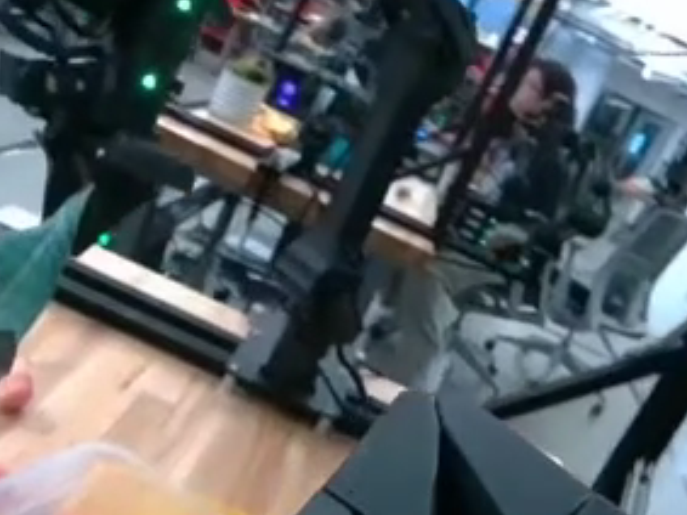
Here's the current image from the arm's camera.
Length of the straight line joining the spot at pixel (435,66) and the spot at pixel (171,176) (m)? Leave out the unit.
Answer: 0.242
How much distance separates the camera from the spot at pixel (222,163) (m)? Leave out the unit.
Answer: 1.785
Which is farther from the spot the photo was taken from, the spot at pixel (171,176) or the spot at pixel (197,338)?
Answer: spot at pixel (197,338)
what is distance of the spot at pixel (435,66) to the camera
(Unit: m) Leave out the unit.
Answer: 0.680
Straight-line distance, the spot at pixel (197,338) to the spot at pixel (222,163) (m)? Leave out the unit.
Answer: 0.998
Taking the spot at pixel (74,142) as the closer one, how much farther is the spot at pixel (217,372) (m)? Leave out the unit.
Answer: 0.228
how far away is the spot at pixel (659,309) from the camera in this shot
(Unit: m) Leave out the unit.
Answer: 4.117
